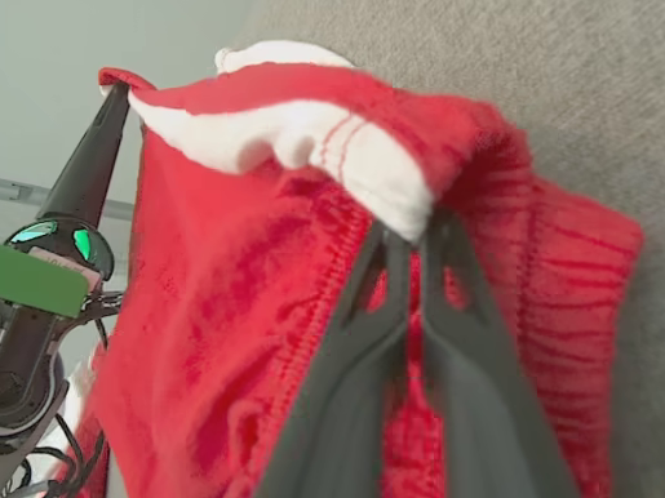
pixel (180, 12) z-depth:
76.7 cm.
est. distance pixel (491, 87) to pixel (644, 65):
4.2 cm.
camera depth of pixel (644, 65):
10.4 cm.
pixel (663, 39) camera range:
10.1 cm.
